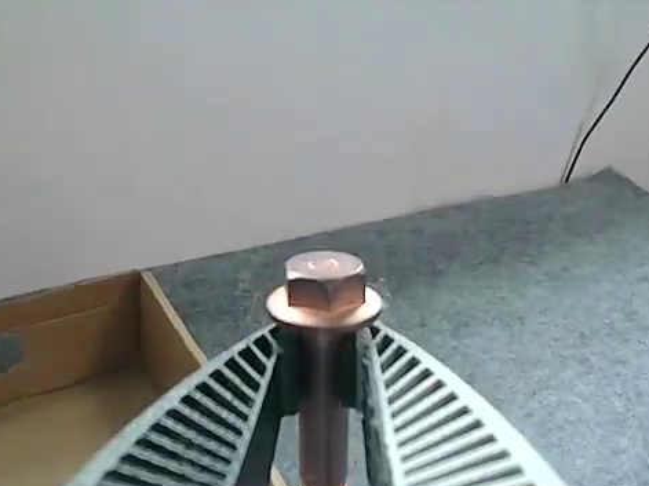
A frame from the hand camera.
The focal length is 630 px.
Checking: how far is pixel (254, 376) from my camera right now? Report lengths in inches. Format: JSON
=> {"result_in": 4.3}
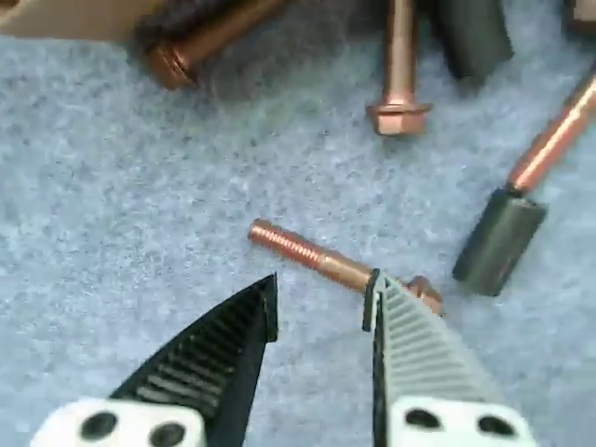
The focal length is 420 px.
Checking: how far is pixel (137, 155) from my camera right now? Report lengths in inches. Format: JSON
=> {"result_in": 5.7}
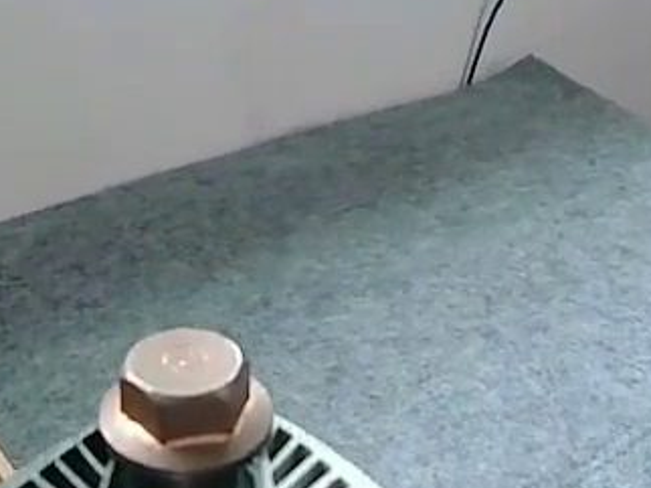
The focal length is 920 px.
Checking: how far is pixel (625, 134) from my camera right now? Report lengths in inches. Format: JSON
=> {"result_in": 26.5}
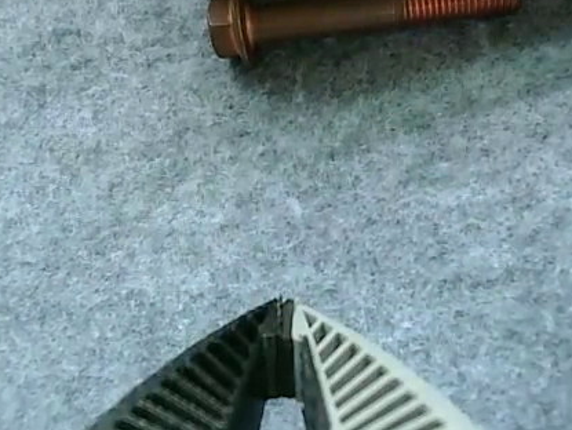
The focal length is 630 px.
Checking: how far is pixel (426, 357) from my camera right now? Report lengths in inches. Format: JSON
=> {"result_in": 5.1}
